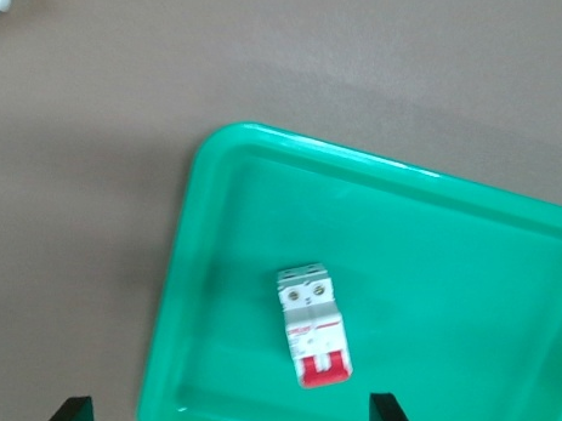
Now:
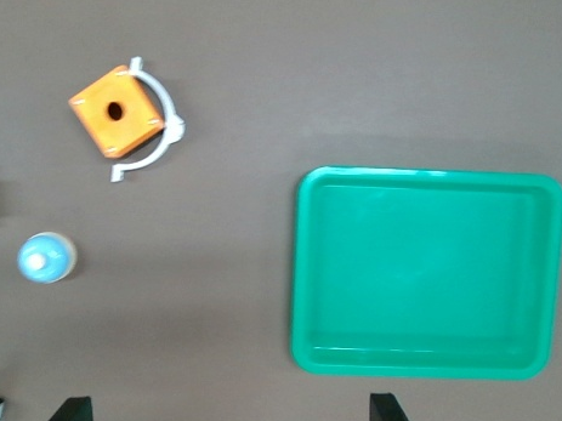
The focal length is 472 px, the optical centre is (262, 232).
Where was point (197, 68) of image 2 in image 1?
out of view
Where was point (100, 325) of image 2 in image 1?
out of view
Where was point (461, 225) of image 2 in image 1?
[463, 272]
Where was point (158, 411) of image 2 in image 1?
out of view
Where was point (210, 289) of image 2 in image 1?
[26, 287]
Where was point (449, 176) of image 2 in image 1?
[465, 190]
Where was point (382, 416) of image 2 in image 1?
on the gripper
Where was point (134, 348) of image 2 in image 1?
out of view
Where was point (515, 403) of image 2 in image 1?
out of view
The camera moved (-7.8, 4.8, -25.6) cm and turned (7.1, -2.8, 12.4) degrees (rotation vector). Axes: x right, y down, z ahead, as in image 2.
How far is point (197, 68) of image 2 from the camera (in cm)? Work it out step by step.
Match in image 1: out of view, so can't triangulate
Depth by eye: about 57.9 cm
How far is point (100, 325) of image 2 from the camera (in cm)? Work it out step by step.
Match in image 1: out of view, so can't triangulate
Depth by eye: about 61.7 cm
